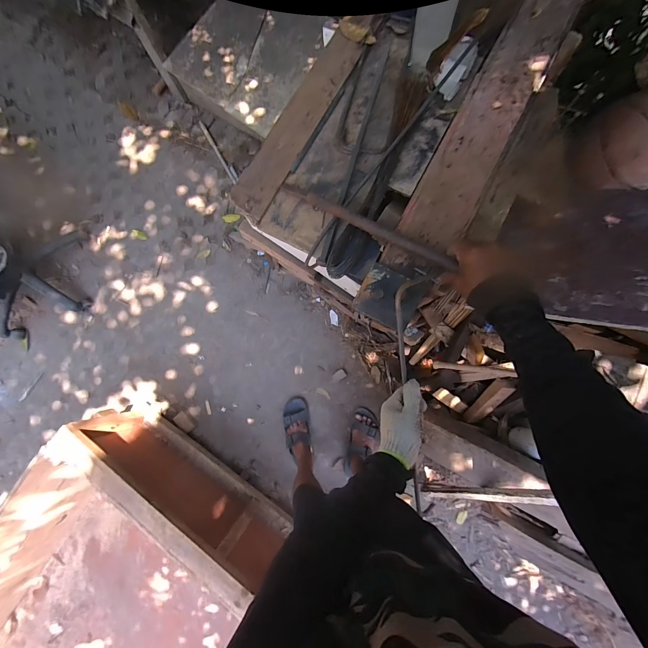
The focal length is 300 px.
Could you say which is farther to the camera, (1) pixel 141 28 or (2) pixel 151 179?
(2) pixel 151 179

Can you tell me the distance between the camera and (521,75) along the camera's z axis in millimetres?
556

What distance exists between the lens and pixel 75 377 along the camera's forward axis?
4.413ft

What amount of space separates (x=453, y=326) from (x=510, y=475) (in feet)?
1.43

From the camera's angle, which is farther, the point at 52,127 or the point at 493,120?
the point at 52,127

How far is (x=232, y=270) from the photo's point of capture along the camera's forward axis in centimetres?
137.4

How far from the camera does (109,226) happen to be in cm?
142.1

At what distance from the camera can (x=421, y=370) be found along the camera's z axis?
3.547 feet

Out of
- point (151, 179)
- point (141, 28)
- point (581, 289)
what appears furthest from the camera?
point (151, 179)

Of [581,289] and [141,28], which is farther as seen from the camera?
[141,28]

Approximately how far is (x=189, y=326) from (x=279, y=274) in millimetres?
471

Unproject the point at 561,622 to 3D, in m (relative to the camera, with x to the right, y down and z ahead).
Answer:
(0.846, 1.063, 1.070)

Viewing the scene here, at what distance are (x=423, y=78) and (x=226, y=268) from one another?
1033 mm

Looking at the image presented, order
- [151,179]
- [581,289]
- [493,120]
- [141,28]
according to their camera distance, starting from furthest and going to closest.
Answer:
[151,179] → [141,28] → [581,289] → [493,120]

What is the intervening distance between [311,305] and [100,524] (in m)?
1.22

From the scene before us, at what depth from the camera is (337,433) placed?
1.26m

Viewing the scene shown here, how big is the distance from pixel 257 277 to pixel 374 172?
34.36 inches

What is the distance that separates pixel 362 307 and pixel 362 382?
819 mm

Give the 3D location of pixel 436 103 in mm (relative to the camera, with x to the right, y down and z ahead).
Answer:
(228, -445, 607)

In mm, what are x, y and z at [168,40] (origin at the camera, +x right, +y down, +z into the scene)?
(-745, -1357, 1438)

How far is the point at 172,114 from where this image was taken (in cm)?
146.3

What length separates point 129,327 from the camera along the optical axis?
1.39 meters

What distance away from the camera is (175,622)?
46.57 inches
